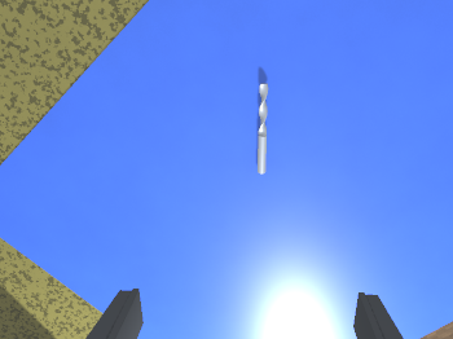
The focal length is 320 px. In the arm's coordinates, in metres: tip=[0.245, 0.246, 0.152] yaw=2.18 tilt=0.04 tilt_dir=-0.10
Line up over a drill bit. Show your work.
Drill bit: at (262, 130)
Going straight down, the gripper lands at: (257, 180)
Gap right in the picture ~ 0.002 m
Gap up in the picture ~ 0.038 m
Picture right, in the arm's axes = (cos(yaw), sin(yaw)) = (cos(2.18), sin(2.18)) = (-0.572, 0.820)
Picture up, in the arm's axes = (-sin(yaw), cos(yaw)) = (-0.820, -0.572)
Move = gap right * picture right + gap up * picture up = 0.002 * (-0.572, 0.820) + 0.038 * (-0.820, -0.572) = (-0.032, -0.020) m
Target = tip + move = (0.245, 0.246) + (-0.032, -0.020) = (0.213, 0.226) m
Distance to move = sqrt((-0.032)**2 + (-0.020)**2) = 0.038 m
Lined up before moving (within 0.02 m)? 0.038 >= 0.02, so no
